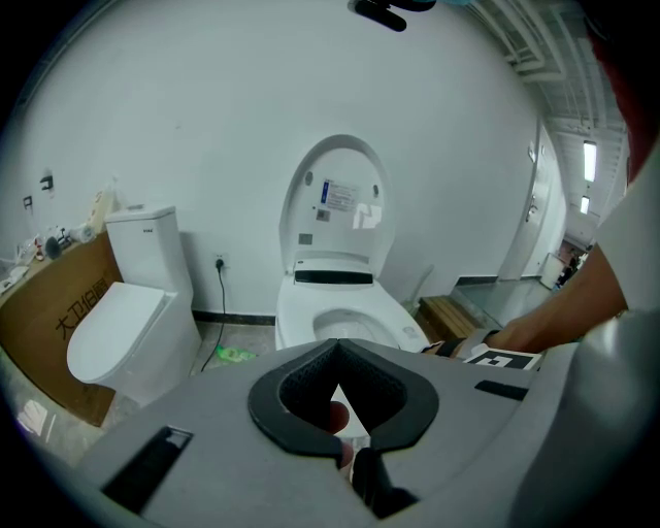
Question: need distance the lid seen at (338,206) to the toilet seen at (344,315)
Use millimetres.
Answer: 410

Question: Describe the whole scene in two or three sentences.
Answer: Two white toilets stand against a plain white wall, with a cardboard box beside the left one and a black cable hanging from a wall socket between them. A grey gripper with a black opening fills the foreground, and a person's arm reaches in from the right. Beyond the wall on the right there is a door and a lit ceiling with exposed pipes.

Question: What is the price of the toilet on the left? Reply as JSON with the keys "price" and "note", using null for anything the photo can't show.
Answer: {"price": null, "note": "The photo does not show what the toilet costs."}

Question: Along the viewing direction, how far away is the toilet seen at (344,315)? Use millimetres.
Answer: 559

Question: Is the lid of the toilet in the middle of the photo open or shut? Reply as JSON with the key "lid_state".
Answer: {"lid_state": "open"}

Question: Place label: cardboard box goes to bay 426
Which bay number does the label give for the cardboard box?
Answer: Bay 426

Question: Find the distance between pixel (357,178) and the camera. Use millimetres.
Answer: 555

